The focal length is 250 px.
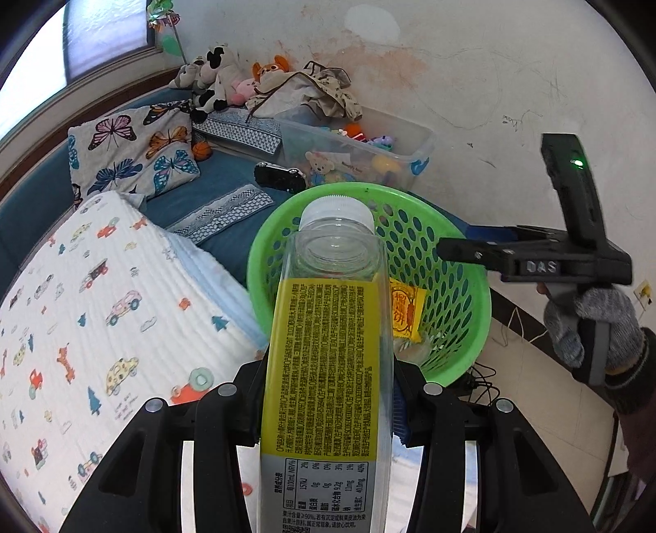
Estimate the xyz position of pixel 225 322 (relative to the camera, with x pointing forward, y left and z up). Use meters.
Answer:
(0.203, 0.088, -0.037)

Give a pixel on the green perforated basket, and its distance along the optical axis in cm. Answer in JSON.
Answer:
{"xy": [463, 287], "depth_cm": 28.2}

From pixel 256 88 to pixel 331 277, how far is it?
102.3 centimetres

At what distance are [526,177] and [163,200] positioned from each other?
1.24 m

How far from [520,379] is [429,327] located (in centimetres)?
94.2

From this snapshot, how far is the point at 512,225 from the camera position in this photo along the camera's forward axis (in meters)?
0.69

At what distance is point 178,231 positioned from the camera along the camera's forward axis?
2.199 feet

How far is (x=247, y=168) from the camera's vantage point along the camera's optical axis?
878mm

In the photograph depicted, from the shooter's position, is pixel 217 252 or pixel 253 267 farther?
pixel 217 252

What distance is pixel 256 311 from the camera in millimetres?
206

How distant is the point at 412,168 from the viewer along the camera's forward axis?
58.8cm

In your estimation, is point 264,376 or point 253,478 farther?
point 253,478

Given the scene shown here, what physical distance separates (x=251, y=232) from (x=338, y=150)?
1.070ft

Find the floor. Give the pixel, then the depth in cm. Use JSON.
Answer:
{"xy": [520, 383], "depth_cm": 81.0}

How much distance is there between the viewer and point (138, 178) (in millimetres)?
700

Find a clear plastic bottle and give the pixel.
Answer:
(328,349)

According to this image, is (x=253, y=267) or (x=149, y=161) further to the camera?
(x=149, y=161)

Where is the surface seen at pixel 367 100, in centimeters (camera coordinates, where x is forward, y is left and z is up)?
(71.0, -13.8, 62.1)

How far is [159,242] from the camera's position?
0.25 meters

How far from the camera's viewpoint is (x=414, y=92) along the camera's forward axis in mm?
604
